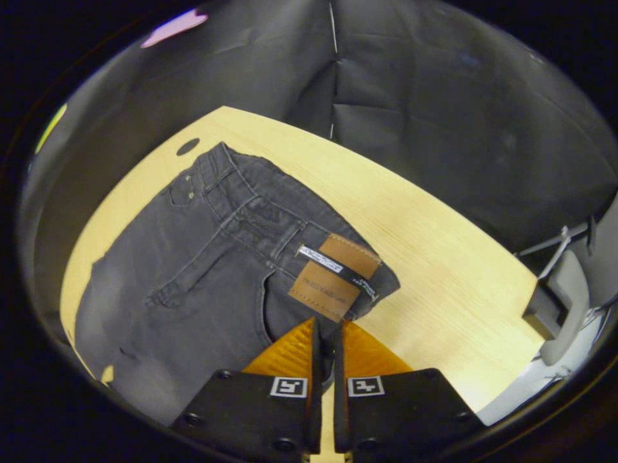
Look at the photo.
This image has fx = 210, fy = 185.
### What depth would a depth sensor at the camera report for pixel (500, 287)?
About 12.1 centimetres.

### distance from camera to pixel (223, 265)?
About 16.5 centimetres.

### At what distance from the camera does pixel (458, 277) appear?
About 13.6 centimetres.

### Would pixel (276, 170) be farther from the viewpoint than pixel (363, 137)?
No.

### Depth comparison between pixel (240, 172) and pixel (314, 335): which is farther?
Pixel (240, 172).

